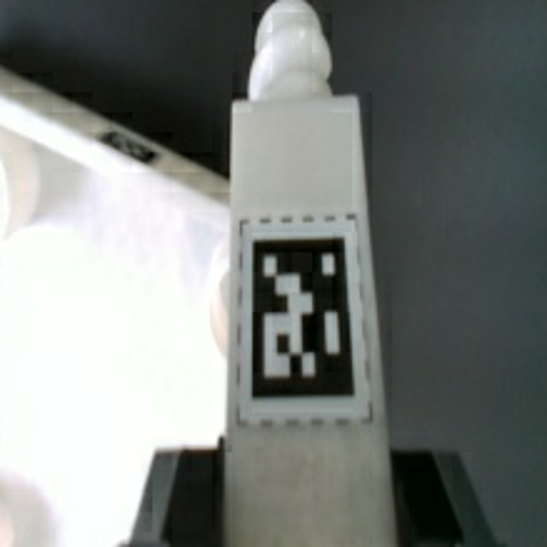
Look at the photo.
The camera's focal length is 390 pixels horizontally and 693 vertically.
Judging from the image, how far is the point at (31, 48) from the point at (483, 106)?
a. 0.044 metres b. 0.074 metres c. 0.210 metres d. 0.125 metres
c
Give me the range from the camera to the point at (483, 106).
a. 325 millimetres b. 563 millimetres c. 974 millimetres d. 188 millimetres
d
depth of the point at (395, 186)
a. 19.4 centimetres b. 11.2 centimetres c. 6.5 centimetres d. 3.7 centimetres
a
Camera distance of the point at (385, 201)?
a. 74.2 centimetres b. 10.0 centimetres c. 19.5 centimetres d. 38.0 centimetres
c
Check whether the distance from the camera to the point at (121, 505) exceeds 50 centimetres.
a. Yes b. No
b
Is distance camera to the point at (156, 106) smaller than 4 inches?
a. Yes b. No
b
